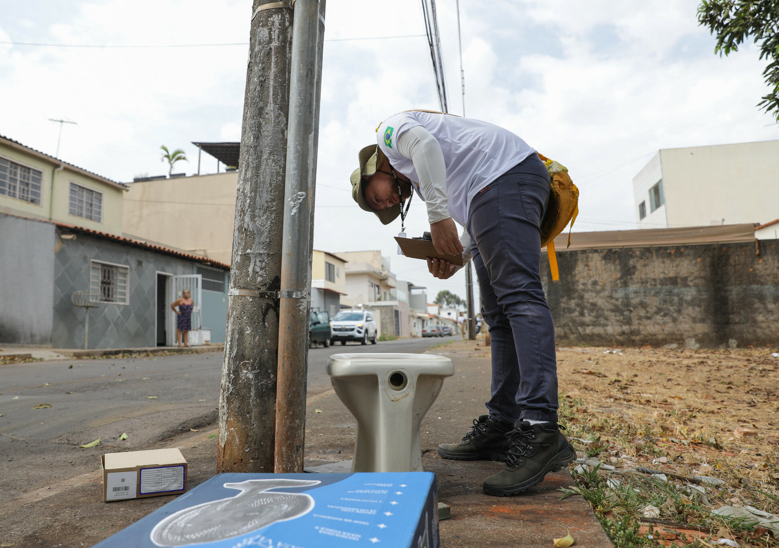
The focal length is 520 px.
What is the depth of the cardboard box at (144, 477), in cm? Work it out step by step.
Edge pixels: (103, 476), (186, 469)
Real span ≈ 27.5 cm
Span in pixels = √((186 - 103)² + (476 - 469)²) = 83 px
Depth = focal length × real span / span in pixels = 520 × 27.5 / 83 = 172.3 cm
